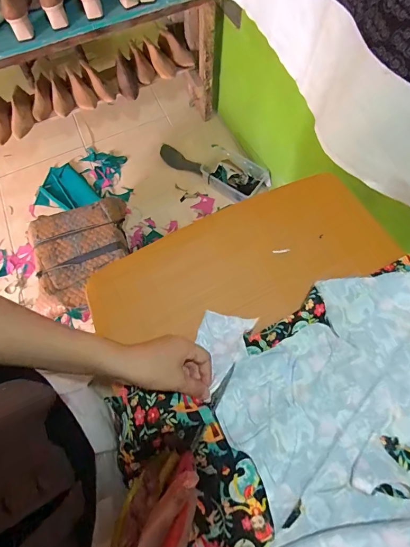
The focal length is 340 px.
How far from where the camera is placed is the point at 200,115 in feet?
4.55

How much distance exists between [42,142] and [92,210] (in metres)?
0.61

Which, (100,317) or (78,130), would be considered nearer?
(100,317)

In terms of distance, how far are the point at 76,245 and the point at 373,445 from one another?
0.85 metres

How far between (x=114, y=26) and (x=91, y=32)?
68 mm

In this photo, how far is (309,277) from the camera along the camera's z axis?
0.53m

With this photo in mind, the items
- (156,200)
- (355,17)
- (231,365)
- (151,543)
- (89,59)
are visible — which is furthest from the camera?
(89,59)

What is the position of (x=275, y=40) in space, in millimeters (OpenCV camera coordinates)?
(180, -591, 768)

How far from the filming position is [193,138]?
1.40 meters

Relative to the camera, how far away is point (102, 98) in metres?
1.20

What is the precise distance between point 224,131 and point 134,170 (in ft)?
1.39

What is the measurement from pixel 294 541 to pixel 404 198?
0.55 metres

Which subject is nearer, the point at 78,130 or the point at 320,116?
the point at 320,116

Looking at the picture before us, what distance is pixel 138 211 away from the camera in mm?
1328

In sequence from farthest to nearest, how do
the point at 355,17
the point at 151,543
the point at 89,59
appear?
the point at 89,59 > the point at 355,17 > the point at 151,543

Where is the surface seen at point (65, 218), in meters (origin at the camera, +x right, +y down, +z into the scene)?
(-0.438, -0.180, 1.020)

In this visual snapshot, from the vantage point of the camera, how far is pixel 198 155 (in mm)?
1405

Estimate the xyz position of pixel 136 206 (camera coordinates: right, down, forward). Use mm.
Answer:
(-282, -284, 1330)

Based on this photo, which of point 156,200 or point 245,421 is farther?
point 156,200

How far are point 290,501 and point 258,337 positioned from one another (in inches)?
7.05

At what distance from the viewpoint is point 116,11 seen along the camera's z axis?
825 mm

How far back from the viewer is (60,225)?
1011 mm

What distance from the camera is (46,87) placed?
1.15m
